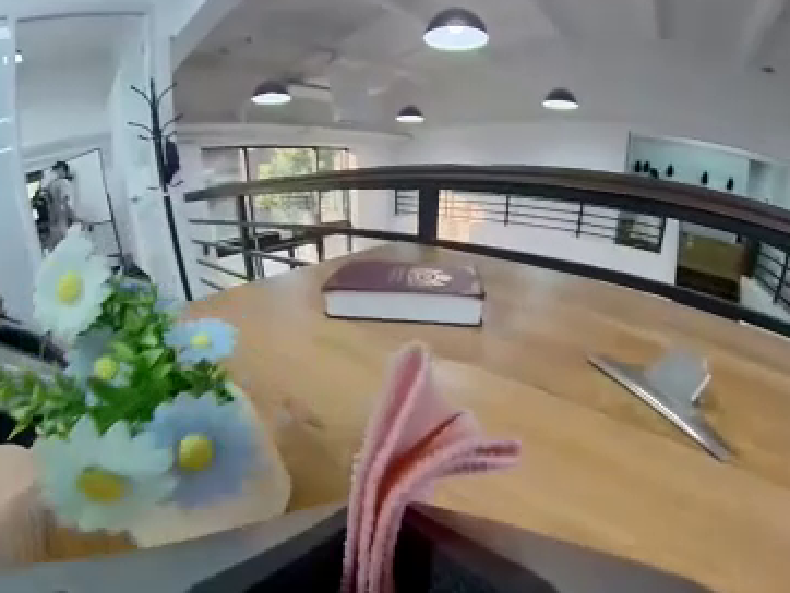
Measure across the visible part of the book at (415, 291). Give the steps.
Real span ~ 21.0 cm
Endpoints: (324, 286), (483, 296)
Span in the image = sqrt((483 - 324)**2 + (296 - 286)**2) = 159 px
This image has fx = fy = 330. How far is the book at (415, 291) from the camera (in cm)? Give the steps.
Distance = focal length * real span / span in the image = 330 * 21.0 / 159 = 43.6 cm
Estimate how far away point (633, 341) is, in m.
0.39
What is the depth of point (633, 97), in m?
3.53
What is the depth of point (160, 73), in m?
1.55
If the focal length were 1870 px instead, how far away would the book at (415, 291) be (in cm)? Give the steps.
Distance = focal length * real span / span in the image = 1870 * 21.0 / 159 = 247.0 cm
